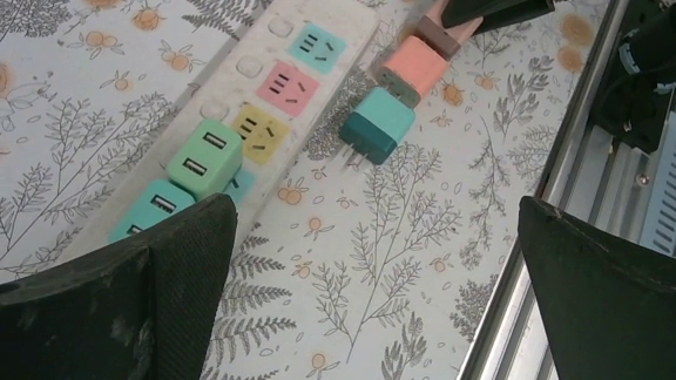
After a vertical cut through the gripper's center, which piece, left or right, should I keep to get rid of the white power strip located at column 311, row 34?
Right
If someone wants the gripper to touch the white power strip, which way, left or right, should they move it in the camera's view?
Left
